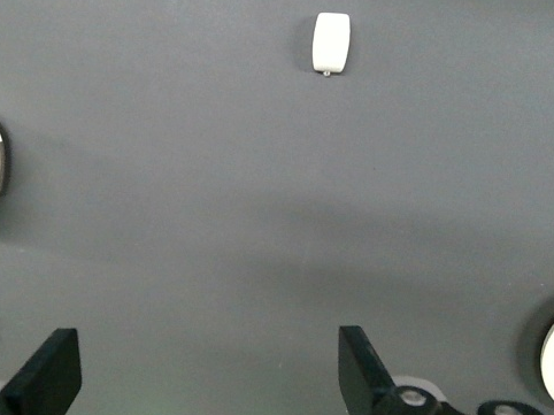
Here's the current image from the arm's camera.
Quick check: width of the bun at column 331, row 43? Roughly is fine.
=> about 38 millimetres
i need the depth for the bun at column 331, row 43
Roughly is fine.
=> about 480 millimetres
What is the true length of the bun at column 331, row 43, not its size in pixels? Roughly is fine.
=> about 66 millimetres
